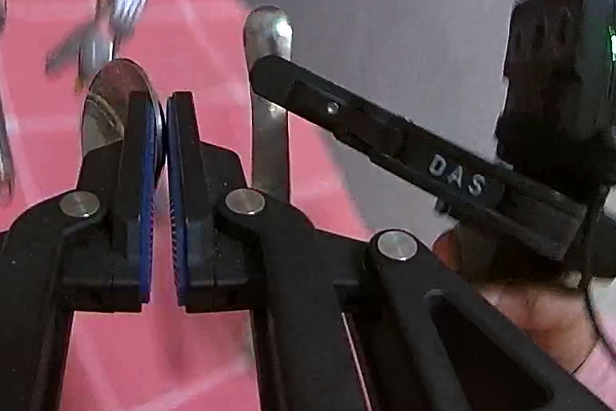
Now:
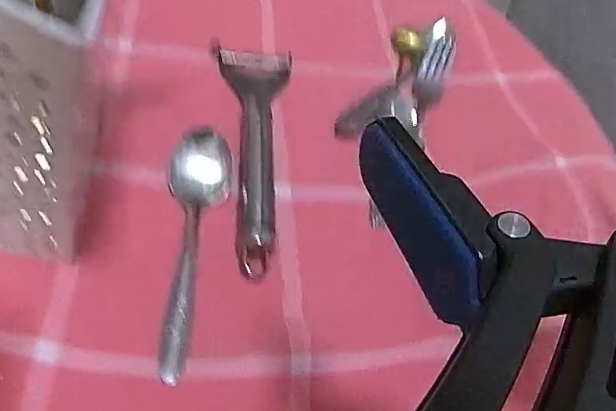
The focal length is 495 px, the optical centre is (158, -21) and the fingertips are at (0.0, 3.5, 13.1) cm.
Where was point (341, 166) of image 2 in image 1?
[55, 99]
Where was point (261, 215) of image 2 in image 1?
[0, 148]
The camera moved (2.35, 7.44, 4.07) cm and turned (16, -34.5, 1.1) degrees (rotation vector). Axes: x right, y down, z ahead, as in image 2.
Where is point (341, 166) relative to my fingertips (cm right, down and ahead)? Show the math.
Match in image 1: (55, 99)
Lens distortion: too large to triangulate
Depth by eye ≈ 26.3 cm
Right of the camera ≈ 10.8 cm
Down from the camera ≈ 11.0 cm
From the fingertips = (right, down, depth) - fingertips = (10.8, 11.0, 26.3) - (0.0, 3.5, 13.1) = (10.8, 7.5, 13.2) cm
If I closed now, would that point be between the fingertips? no
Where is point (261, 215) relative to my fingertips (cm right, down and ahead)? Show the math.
Match in image 1: (0, 148)
Lens distortion: too large to triangulate
Depth by eye ≈ 21.9 cm
Right of the camera ≈ 5.1 cm
Down from the camera ≈ 11.5 cm
From the fingertips = (right, down, depth) - fingertips = (5.1, 11.5, 21.9) - (0.0, 3.5, 13.1) = (5.1, 8.0, 8.8) cm
If I closed now, would that point be between the fingertips? no
